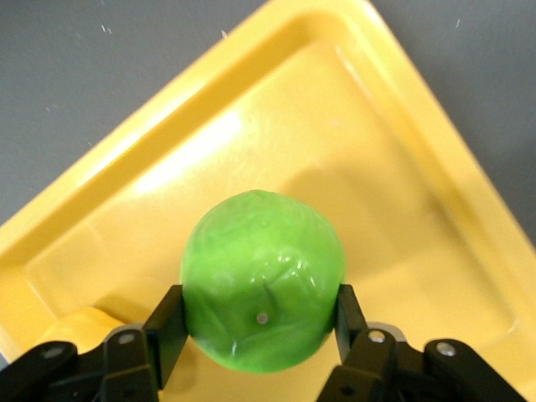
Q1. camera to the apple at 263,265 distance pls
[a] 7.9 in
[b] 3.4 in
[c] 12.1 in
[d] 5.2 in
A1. [d] 5.2 in

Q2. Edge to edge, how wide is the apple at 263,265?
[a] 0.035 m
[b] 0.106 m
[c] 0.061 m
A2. [c] 0.061 m

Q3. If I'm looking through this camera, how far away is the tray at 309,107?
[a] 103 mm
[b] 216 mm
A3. [b] 216 mm

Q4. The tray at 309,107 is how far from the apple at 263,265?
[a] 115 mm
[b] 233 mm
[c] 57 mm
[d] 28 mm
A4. [a] 115 mm

